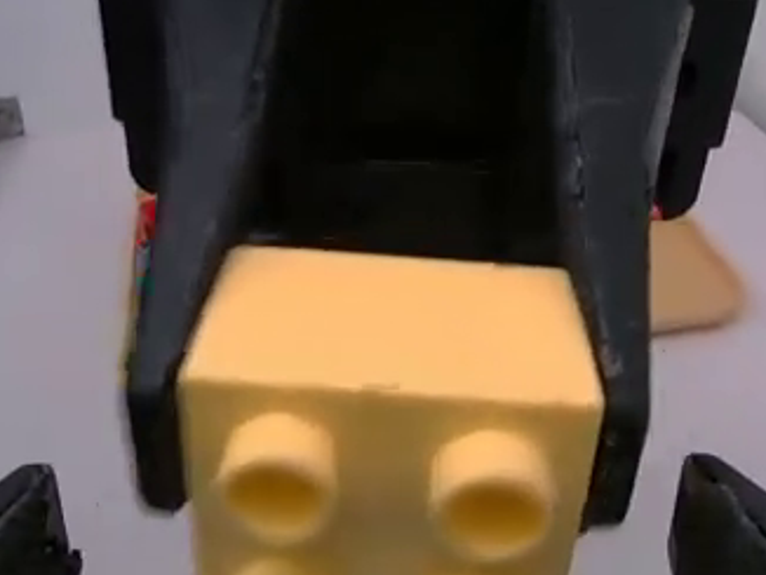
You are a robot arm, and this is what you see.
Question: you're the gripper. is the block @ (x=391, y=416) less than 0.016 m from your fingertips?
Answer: no

